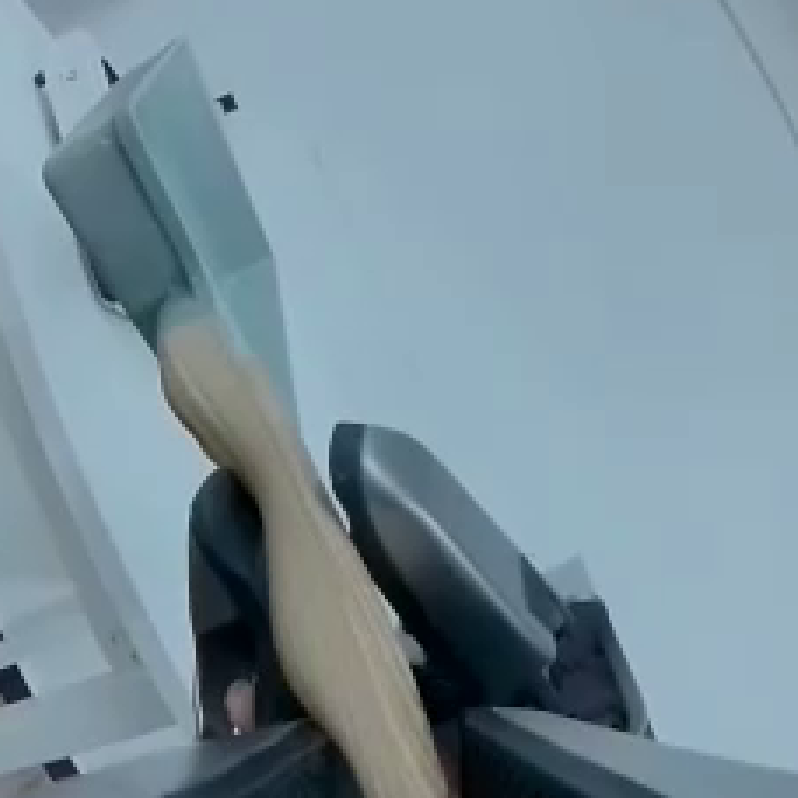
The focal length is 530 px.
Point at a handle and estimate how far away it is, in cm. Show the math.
Pixel: (348, 666)
Opposite edges: (280, 661), (388, 619)
Apparent size = √((388 − 280)² + (661 − 619)²) = 116 px
Actual size ≈ 2.3 cm
Depth = focal length × actual size ÷ apparent size = 530 × 2.3 ÷ 116 = 10.5 cm
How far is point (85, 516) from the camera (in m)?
0.367
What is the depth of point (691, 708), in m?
1.072
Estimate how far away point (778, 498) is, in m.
1.046
